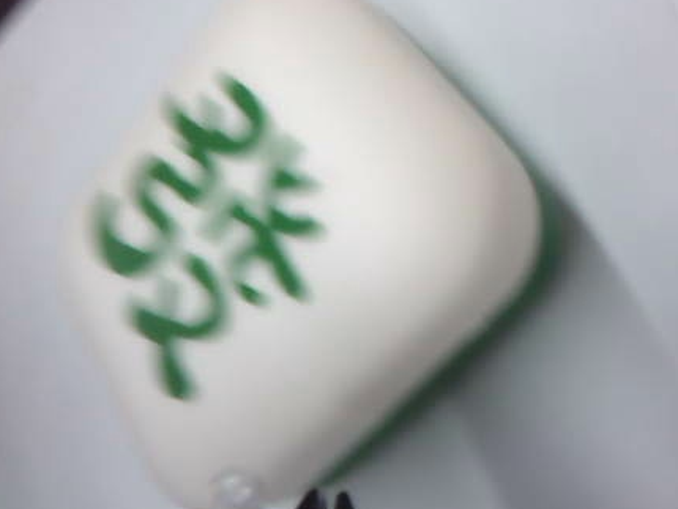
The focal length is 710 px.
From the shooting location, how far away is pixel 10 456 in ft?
0.876

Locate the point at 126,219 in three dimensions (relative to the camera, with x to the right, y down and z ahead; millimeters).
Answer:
(-44, -7, 154)

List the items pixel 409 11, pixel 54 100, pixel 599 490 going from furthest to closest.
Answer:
pixel 54 100, pixel 409 11, pixel 599 490

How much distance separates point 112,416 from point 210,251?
0.400 feet

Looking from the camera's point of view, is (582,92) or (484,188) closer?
(484,188)

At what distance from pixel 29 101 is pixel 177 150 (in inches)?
6.50

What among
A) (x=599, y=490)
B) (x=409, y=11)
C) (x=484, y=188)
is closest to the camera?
(x=484, y=188)

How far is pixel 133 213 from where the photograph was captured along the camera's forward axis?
0.154 metres

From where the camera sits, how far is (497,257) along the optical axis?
125 millimetres

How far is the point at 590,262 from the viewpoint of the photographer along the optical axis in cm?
15.7

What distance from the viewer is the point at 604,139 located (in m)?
0.158

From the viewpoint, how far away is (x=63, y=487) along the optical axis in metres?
0.249

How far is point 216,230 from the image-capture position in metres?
0.140

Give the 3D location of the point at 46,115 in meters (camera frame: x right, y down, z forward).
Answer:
(-0.109, -0.052, 0.277)

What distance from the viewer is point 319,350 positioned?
129 millimetres

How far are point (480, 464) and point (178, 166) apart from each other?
0.096 m

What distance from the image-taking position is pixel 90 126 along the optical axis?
261 mm

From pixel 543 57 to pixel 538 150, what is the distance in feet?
0.075

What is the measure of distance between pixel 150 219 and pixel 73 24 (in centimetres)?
15.7

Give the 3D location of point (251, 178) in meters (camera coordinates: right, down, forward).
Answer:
(-0.016, -0.014, 0.136)

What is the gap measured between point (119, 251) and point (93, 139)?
0.119m

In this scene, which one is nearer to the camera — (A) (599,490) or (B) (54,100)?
(A) (599,490)

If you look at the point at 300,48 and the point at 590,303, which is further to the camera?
the point at 590,303
